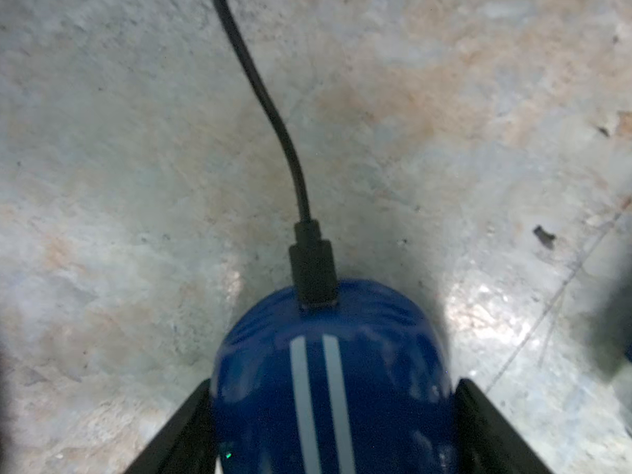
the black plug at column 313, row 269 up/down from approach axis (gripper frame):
3.5 centimetres up
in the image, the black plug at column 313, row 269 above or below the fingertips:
above
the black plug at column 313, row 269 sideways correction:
0.5 centimetres left
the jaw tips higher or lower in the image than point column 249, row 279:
lower
